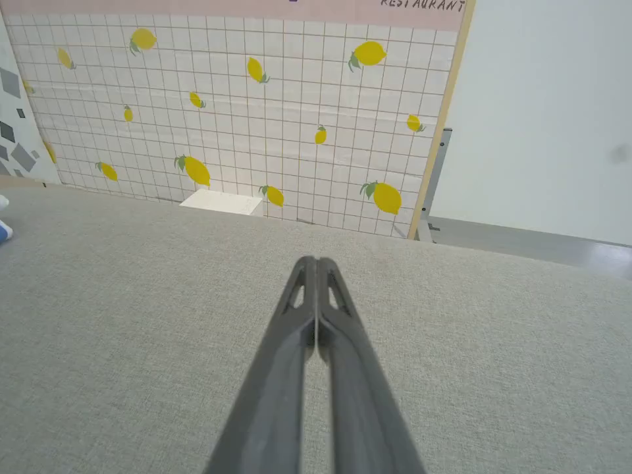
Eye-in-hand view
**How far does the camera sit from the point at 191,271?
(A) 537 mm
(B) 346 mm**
B

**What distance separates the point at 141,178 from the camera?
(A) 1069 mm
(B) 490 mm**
A

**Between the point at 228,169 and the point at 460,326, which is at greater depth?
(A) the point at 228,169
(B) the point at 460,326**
A

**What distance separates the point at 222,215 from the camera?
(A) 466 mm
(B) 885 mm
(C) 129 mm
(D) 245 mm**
A

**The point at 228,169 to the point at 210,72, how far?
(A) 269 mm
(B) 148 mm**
A

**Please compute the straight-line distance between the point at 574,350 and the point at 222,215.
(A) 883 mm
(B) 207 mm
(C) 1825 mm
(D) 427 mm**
D

